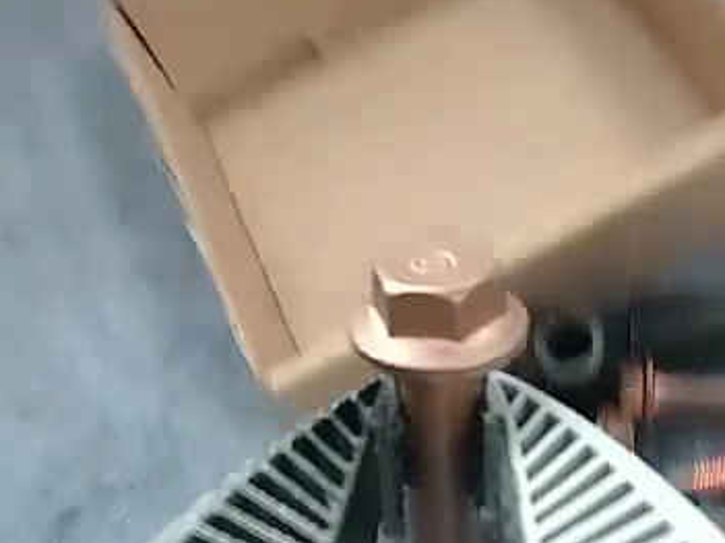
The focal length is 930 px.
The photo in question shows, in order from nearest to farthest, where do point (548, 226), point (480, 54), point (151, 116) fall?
point (548, 226), point (151, 116), point (480, 54)

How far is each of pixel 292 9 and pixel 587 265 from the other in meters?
0.141

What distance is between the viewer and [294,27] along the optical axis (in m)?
0.322

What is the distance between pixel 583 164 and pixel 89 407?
0.557ft

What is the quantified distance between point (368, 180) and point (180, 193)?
0.205 feet

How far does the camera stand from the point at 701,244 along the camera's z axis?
267 mm

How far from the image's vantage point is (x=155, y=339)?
30.2 cm

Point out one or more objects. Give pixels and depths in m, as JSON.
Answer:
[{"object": "box", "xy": [213, 207], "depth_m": 0.288}]

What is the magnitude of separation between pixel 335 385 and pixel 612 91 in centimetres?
13.5

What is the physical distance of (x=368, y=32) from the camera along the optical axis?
329 millimetres

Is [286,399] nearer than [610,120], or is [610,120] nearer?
[286,399]

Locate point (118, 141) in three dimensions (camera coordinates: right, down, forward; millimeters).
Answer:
(-85, -46, 340)

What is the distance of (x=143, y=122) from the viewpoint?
0.340 meters

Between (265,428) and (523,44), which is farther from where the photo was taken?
(523,44)

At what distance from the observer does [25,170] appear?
345 mm

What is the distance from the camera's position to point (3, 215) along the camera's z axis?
0.339 m

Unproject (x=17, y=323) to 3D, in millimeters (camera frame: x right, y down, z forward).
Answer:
(-111, 17, 318)

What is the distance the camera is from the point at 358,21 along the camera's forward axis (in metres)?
0.327
